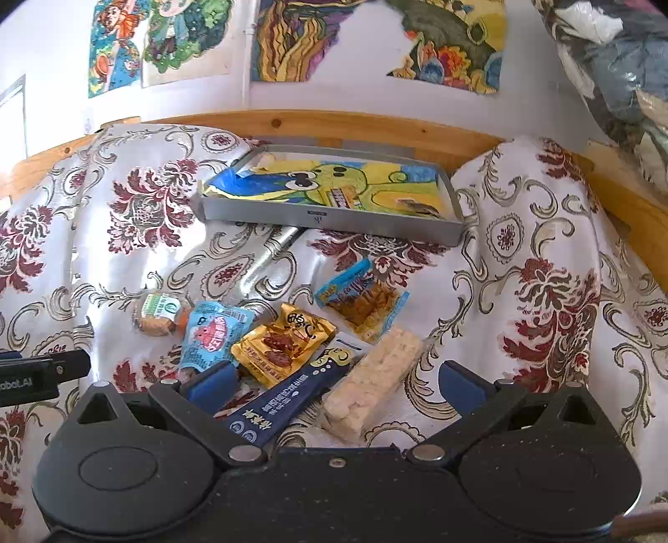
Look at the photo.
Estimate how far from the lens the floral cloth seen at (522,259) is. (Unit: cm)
30.7 cm

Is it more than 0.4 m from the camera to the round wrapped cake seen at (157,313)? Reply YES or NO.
NO

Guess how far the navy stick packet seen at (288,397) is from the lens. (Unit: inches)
9.5 in

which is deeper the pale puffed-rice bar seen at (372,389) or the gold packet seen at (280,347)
the gold packet

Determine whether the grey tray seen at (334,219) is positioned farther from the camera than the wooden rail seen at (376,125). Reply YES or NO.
NO

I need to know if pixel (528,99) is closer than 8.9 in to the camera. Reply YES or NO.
NO

